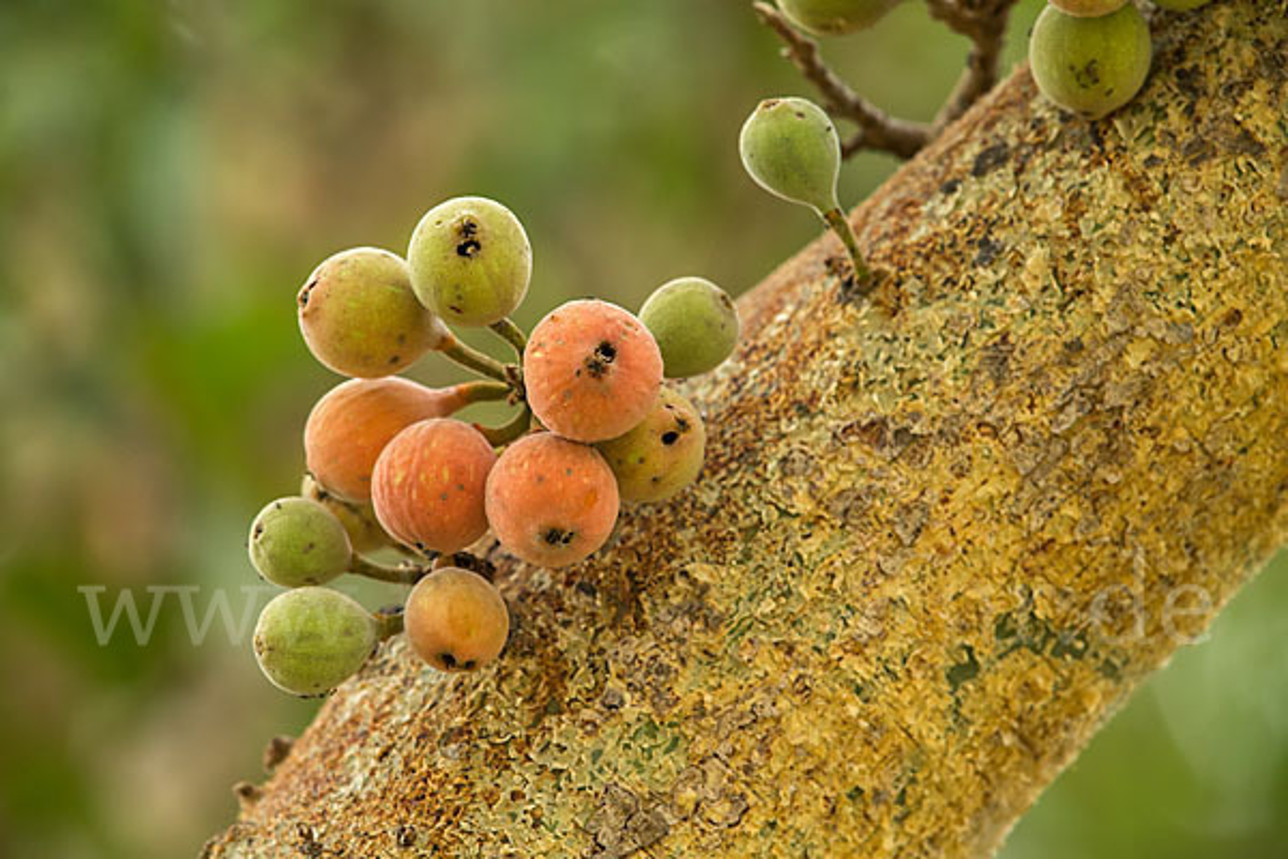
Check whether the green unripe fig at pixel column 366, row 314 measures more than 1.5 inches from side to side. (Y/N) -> N
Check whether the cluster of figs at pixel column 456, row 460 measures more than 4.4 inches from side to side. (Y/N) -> N
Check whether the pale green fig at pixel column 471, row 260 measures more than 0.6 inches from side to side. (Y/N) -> Y
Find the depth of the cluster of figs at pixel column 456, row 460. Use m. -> 0.443 meters
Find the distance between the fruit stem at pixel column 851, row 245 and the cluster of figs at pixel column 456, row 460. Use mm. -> 98 millimeters
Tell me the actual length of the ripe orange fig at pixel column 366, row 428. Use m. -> 0.036 meters
